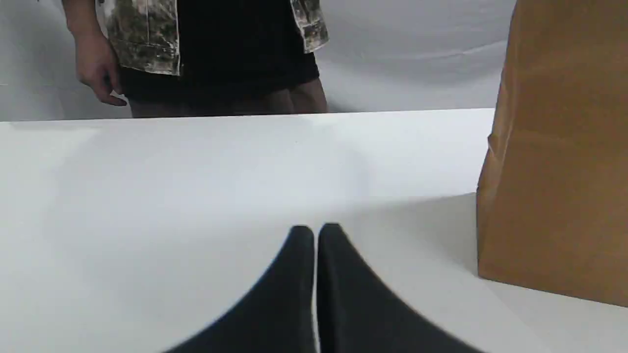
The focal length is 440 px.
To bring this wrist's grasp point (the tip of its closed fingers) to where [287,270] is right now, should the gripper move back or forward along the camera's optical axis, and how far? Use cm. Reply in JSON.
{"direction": "back", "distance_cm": 3.1}

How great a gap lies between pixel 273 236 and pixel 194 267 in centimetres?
8.0

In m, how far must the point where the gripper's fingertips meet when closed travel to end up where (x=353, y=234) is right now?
0.318

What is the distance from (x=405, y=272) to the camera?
0.387 metres

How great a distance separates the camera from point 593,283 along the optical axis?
35.0 centimetres

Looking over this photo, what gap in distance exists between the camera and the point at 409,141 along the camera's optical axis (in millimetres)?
614

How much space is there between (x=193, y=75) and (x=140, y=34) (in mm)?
110

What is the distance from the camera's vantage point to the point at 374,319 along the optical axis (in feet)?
0.235

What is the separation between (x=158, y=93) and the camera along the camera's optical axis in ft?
2.670

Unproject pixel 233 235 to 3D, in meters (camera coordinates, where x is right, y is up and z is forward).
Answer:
(-0.075, -0.083, 0.437)

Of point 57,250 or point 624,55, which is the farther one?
point 57,250

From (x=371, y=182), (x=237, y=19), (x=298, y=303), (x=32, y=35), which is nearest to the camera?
(x=298, y=303)

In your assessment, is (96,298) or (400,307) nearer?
(400,307)

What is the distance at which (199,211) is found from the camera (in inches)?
18.67

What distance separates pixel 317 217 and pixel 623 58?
0.952 ft

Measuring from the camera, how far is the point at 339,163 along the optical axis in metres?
0.560

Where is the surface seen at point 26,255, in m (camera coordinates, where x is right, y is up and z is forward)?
(-0.263, -0.098, 0.414)

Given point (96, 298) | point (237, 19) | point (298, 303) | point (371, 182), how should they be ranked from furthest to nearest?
point (237, 19)
point (371, 182)
point (96, 298)
point (298, 303)

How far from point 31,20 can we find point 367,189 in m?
1.014

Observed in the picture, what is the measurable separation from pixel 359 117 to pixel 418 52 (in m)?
0.680

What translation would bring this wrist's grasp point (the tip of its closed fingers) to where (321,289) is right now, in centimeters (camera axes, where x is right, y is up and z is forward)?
(0.1, -0.2, -2.1)

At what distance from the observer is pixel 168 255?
0.413 m

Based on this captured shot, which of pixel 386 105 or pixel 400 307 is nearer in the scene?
pixel 400 307

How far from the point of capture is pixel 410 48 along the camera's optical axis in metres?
1.272

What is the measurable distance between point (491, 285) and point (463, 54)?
41.55 inches

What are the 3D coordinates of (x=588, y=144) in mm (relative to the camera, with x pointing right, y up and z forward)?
(197, 5, 314)

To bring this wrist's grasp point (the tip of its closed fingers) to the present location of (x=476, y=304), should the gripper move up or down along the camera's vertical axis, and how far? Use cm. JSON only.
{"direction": "down", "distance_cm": 9.3}
